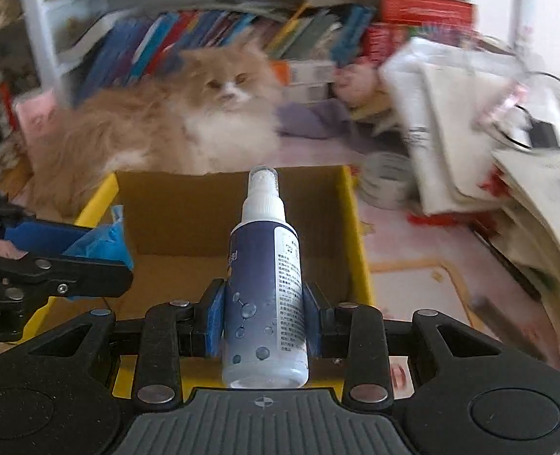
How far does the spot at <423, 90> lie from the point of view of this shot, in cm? 47.4 cm
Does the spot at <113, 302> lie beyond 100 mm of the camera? Yes
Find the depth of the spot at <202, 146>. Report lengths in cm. 49.9 cm
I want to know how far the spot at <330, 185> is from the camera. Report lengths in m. 0.339 m
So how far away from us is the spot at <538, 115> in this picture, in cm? 43.4 cm
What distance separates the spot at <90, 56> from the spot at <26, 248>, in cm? 67.4 cm
